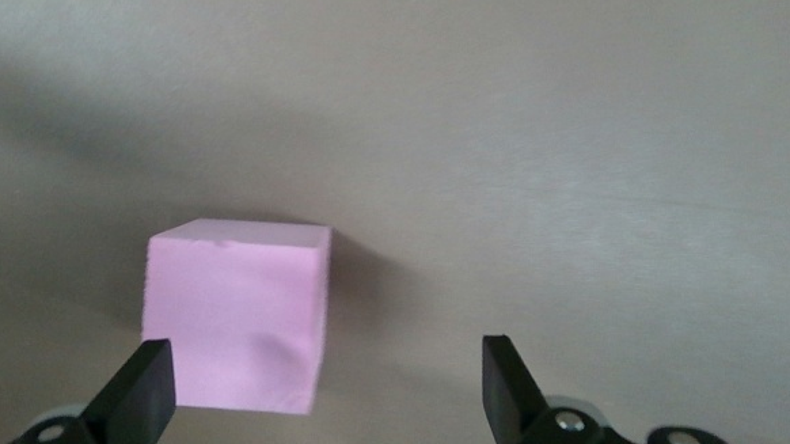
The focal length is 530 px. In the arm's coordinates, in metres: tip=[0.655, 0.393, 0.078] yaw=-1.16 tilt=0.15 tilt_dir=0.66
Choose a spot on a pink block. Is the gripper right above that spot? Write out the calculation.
Pink block: at (239, 314)
Spot straight below the gripper: (346, 287)
Offset right in the picture: about -0.034 m
Offset up in the picture: about 0.003 m
Picture right, in the arm's axes = (cos(yaw), sin(yaw)) = (cos(-1.16), sin(-1.16)) = (0.399, -0.917)
Picture up, in the arm's axes = (-sin(yaw), cos(yaw)) = (0.917, 0.399)
Move = offset right * picture right + offset up * picture up = -0.034 * (0.399, -0.917) + 0.003 * (0.917, 0.399) = (-0.011, 0.032) m
Goal = tip + move = (0.655, 0.393) + (-0.011, 0.032) = (0.644, 0.425) m
Length of the move = sqrt((-0.011)^2 + 0.032^2) = 0.034 m
Lined up (within 0.02 m)? 0.034 >= 0.02, so no
